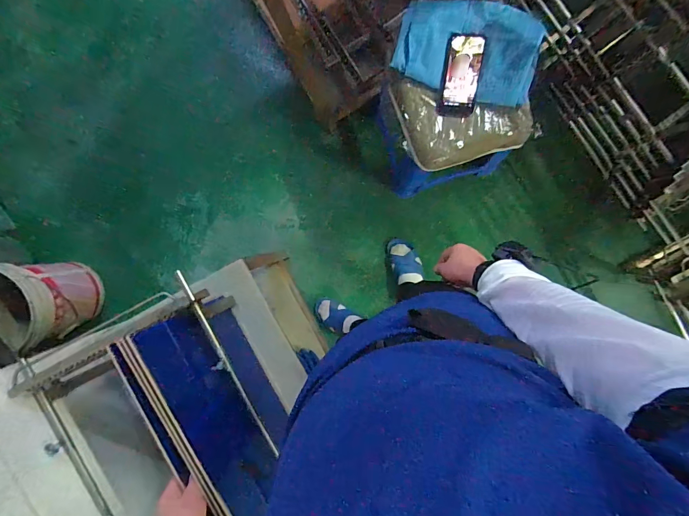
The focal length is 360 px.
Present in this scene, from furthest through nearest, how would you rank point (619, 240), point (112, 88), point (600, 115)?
point (112, 88) > point (619, 240) > point (600, 115)

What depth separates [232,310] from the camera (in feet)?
2.909

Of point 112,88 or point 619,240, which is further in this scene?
point 112,88

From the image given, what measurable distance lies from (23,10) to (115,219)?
0.751 meters

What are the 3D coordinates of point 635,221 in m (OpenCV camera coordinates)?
(0.889, -0.112, 1.107)

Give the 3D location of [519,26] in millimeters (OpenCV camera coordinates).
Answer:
(378, -501, 783)

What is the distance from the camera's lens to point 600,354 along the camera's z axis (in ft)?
0.954

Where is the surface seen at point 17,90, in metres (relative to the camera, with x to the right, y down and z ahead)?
(-1.171, -0.601, 1.299)

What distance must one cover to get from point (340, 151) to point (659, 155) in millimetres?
916

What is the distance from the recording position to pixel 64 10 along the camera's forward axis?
1.250 meters

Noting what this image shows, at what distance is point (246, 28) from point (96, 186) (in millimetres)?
880

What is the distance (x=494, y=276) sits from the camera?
49.9 centimetres

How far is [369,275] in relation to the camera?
1.355 m

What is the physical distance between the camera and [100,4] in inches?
49.39

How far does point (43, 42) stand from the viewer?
1272 millimetres

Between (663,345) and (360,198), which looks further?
(360,198)

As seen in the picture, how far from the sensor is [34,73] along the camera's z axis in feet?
4.267

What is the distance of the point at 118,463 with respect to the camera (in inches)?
33.38

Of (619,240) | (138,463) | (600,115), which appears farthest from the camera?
(619,240)

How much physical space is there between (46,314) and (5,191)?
58.5 cm

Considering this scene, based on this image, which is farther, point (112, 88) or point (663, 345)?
point (112, 88)

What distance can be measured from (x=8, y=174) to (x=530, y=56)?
70.59 inches

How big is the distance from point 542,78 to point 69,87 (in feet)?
5.358
